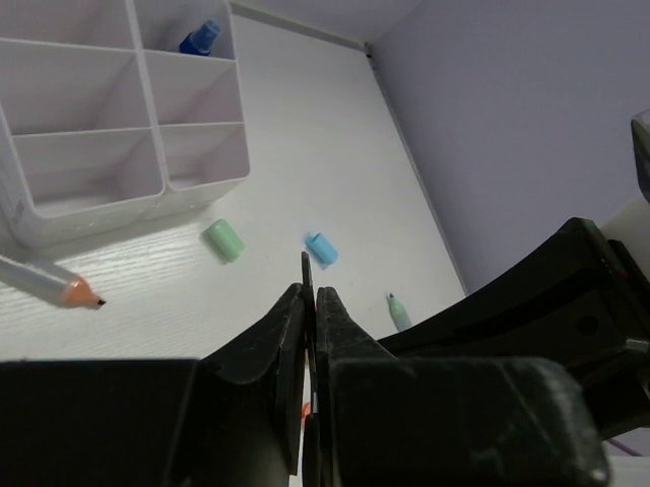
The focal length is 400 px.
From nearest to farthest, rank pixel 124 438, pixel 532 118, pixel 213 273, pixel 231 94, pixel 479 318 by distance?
pixel 124 438 → pixel 479 318 → pixel 231 94 → pixel 213 273 → pixel 532 118

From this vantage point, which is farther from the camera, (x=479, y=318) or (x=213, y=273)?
(x=213, y=273)

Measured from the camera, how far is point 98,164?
317 millimetres

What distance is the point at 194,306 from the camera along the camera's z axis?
0.378 metres

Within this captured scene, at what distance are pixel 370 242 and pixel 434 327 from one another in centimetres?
43.4

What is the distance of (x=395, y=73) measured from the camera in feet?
2.745

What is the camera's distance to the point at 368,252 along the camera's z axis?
594 mm

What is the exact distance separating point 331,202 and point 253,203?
0.457ft

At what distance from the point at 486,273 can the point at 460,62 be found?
1.347ft

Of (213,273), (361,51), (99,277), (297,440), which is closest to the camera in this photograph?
(297,440)

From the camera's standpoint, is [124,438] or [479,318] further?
[479,318]

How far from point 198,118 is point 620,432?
1.347 feet

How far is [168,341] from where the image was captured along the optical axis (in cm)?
35.1

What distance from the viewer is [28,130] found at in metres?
0.323

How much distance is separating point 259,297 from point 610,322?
34.9 centimetres

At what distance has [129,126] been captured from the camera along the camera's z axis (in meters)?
0.319

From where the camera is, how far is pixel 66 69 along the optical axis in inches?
10.80

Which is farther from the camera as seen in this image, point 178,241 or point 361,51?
point 361,51

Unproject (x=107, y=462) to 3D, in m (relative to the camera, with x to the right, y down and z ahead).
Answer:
(-0.017, 0.016, 0.030)

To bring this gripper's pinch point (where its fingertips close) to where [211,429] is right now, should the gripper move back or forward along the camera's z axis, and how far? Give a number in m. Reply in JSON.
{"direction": "back", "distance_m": 0.104}

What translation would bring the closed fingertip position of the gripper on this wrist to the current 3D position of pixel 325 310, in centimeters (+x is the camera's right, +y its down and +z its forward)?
(0.5, 0.1, -3.7)

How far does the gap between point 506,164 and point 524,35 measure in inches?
8.58

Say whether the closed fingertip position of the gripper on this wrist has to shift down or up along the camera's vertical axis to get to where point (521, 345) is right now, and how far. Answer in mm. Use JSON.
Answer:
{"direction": "down", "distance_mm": 20}

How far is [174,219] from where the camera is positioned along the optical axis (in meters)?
0.393

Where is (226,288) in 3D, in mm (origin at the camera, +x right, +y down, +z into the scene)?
(-104, 40, 409)

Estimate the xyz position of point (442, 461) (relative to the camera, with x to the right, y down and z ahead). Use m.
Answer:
(0.009, 0.016, 0.030)

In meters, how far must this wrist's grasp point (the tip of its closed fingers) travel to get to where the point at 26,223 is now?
0.232
